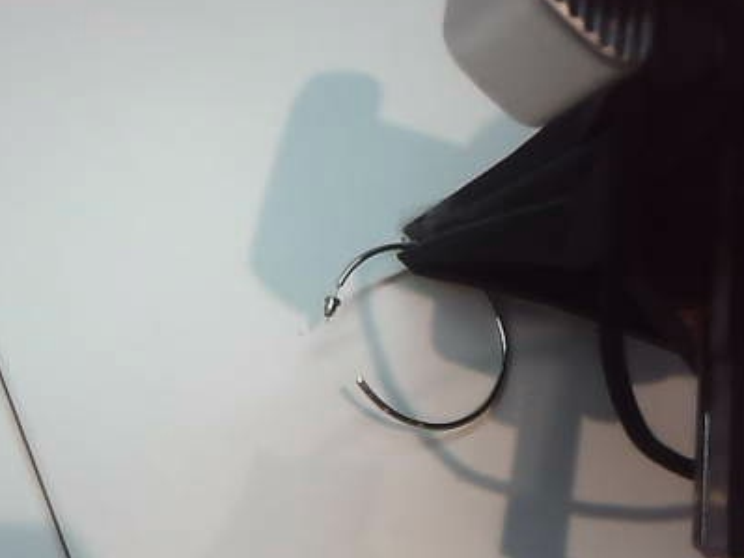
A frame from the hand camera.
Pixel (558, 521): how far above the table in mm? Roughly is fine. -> About 0 millimetres
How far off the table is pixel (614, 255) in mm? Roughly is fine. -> About 77 millimetres
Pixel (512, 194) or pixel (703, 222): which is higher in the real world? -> Pixel (703, 222)
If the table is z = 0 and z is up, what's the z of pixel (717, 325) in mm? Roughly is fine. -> About 81 millimetres
